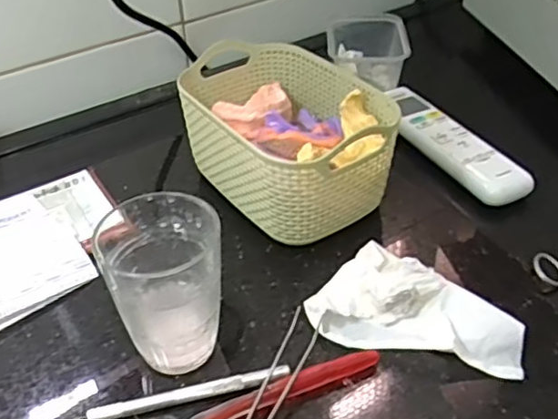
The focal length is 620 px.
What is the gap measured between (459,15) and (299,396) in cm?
57.8

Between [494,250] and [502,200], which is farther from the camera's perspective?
[502,200]

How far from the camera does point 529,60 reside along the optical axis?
0.639m

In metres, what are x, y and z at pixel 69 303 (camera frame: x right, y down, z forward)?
(-0.142, 0.064, 0.418)

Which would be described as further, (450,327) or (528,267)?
(528,267)

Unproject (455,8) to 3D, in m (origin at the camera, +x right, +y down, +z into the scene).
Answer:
(0.220, -0.250, 0.778)

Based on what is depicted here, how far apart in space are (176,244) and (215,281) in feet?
0.123

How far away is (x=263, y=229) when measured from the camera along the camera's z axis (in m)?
0.457

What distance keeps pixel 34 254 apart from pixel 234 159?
0.156m

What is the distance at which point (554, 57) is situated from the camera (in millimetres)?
597

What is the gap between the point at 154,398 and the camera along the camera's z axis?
0.353 metres

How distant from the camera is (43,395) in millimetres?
362

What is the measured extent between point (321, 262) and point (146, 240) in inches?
5.11

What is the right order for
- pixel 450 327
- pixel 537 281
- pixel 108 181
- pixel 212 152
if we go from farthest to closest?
pixel 108 181
pixel 212 152
pixel 537 281
pixel 450 327

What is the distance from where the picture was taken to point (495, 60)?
0.701 meters

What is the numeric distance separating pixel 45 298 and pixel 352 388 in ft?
0.692

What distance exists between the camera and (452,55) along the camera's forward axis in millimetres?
781

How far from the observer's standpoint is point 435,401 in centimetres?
35.3

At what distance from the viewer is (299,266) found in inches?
17.20

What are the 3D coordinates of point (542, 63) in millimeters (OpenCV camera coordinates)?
(259, -143, 617)

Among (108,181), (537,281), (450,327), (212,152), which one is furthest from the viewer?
(108,181)

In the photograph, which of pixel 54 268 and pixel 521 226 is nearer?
pixel 54 268

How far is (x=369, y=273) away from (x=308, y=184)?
70 millimetres
